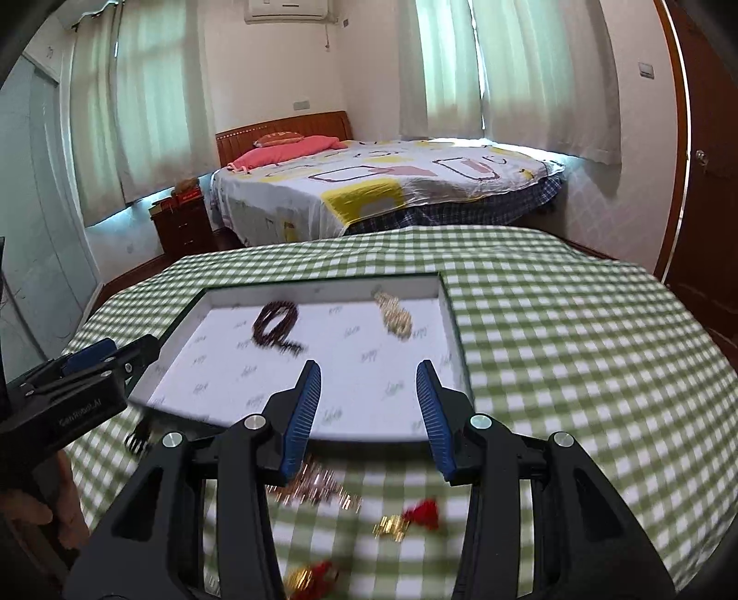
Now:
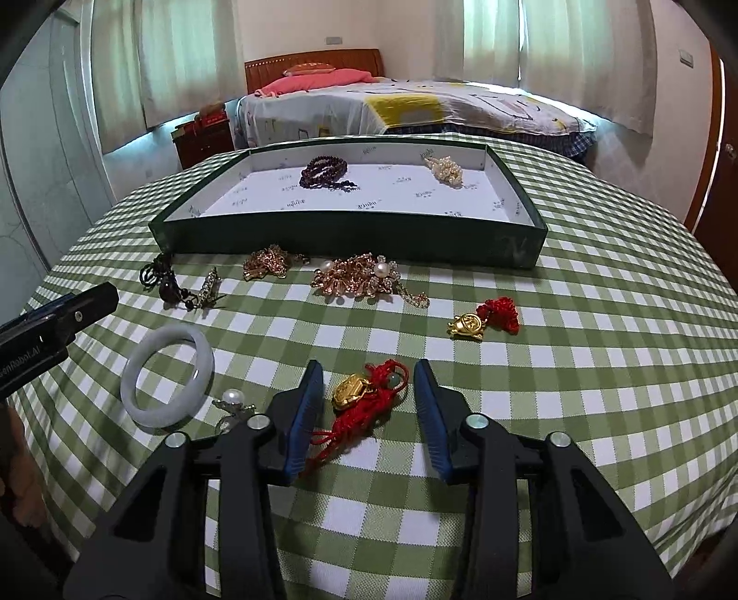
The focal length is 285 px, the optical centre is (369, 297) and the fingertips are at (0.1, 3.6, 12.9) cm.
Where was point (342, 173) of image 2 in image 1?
[292, 325]
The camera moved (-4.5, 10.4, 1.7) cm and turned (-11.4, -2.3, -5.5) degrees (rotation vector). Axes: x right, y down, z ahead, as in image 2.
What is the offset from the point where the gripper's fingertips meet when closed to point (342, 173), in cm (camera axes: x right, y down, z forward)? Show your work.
Same point in image 1: (292, 325)
Lens distortion: too large to triangulate
Estimated depth ~ 30.8 cm
Right of the camera ~ -3.2 cm
Down from the camera ~ -14.4 cm
From the fingertips = (right, down, depth) - fingertips = (-3.2, -14.4, 30.8) - (0.1, 3.6, 12.9) = (-3.3, -18.0, 17.9) cm
Is that point where the fingertips would close? no
